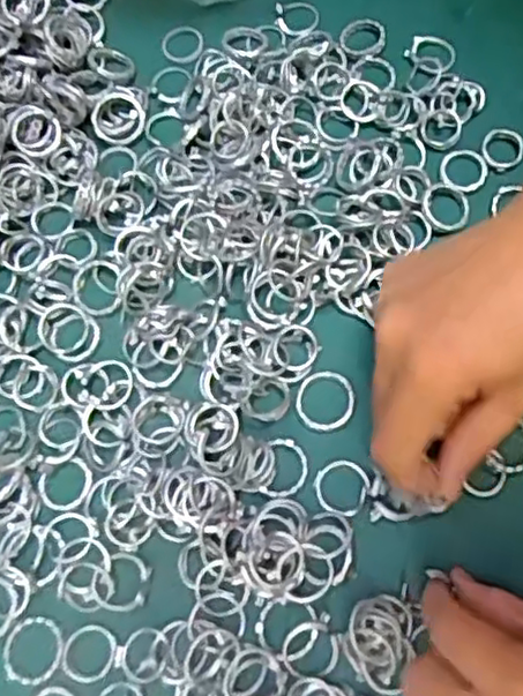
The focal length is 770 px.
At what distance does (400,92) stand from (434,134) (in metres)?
0.028

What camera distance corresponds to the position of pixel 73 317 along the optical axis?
36.2cm

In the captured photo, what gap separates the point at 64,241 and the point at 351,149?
143 millimetres

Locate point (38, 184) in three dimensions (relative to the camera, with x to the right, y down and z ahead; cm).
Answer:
(-10.7, -8.0, 37.9)

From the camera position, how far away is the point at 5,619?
32.9cm

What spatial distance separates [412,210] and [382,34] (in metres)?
0.102

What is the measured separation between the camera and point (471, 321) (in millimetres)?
251

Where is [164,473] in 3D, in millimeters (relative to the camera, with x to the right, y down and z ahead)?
(-39, 50, 333)

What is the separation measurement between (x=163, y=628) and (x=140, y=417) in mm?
83

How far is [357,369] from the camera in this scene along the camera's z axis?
340 mm

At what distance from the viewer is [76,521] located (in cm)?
33.8

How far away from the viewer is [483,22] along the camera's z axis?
37.2cm

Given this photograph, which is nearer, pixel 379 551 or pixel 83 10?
pixel 379 551

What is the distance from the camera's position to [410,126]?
1.186 feet

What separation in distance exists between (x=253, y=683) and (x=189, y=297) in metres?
0.160

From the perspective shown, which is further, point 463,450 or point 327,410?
point 327,410

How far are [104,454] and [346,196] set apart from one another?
0.156 metres

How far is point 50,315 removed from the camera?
362 millimetres

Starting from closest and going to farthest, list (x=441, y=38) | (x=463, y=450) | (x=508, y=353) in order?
(x=508, y=353) < (x=463, y=450) < (x=441, y=38)

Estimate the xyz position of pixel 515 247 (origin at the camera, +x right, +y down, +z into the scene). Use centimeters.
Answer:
(8.9, -3.5, 26.2)

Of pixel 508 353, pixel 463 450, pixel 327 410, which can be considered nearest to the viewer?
pixel 508 353

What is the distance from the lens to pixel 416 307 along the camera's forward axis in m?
0.264
